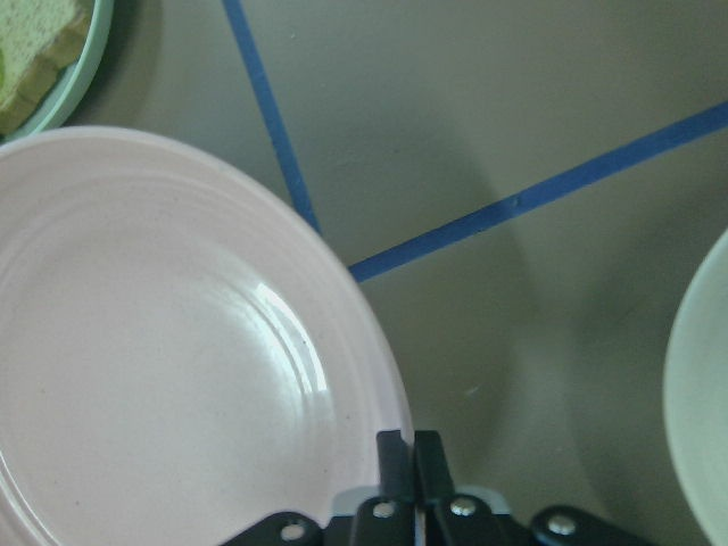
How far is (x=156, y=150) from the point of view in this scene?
0.162 meters

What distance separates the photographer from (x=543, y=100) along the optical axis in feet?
0.790

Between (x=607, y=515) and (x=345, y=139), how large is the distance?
216 mm

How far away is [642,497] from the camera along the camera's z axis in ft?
0.746

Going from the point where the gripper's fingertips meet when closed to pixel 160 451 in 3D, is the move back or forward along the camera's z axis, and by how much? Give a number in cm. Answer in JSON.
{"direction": "forward", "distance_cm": 2.7}

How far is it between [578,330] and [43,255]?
0.716 ft

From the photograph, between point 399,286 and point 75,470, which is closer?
point 75,470

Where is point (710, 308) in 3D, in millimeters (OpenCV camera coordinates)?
(131, 13, 201)

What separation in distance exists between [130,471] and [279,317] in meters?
0.080

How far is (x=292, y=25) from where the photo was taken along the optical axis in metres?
0.283

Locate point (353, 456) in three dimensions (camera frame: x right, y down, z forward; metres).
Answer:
(-0.004, 0.059, 0.172)

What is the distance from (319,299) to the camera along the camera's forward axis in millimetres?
170

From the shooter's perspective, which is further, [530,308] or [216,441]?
[530,308]

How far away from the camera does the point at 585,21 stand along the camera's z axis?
0.771 ft

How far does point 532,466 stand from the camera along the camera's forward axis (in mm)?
242

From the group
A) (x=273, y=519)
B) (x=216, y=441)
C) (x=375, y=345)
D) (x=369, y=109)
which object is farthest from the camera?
(x=369, y=109)

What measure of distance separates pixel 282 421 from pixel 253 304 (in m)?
0.041

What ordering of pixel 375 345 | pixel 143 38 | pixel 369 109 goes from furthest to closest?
1. pixel 143 38
2. pixel 369 109
3. pixel 375 345

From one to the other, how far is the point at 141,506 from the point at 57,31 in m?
0.270

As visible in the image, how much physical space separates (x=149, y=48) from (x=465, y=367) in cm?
25.9

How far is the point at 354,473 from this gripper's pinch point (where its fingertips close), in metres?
0.021

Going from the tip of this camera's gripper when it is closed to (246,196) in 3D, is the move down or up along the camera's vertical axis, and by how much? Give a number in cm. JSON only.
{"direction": "up", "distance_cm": 8.2}

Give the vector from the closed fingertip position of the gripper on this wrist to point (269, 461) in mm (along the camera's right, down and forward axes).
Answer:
(-46, 6, 19)

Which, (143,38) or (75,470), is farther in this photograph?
(143,38)

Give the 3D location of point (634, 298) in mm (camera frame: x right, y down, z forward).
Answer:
(116, 10, 228)

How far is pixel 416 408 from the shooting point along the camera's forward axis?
260 millimetres

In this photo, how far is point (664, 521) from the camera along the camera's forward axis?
0.737ft
